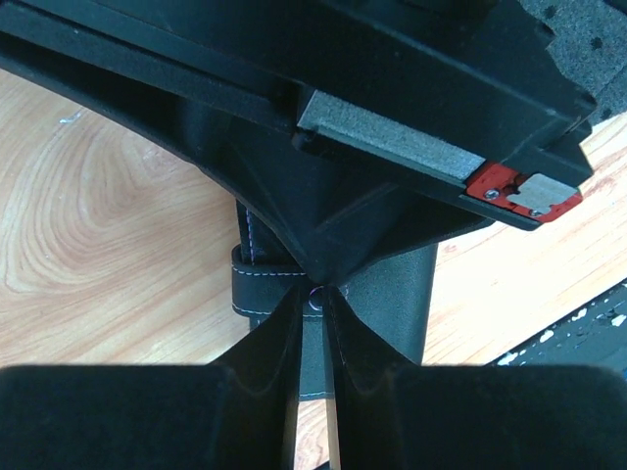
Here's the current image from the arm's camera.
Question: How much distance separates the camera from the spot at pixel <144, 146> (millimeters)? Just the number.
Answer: 144

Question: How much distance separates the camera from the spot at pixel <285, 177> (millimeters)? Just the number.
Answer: 107

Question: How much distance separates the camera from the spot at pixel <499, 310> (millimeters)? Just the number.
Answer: 202

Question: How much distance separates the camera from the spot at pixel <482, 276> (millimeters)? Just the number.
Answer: 192

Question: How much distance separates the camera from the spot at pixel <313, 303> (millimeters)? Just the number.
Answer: 153

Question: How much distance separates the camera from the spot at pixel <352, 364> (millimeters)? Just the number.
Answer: 79

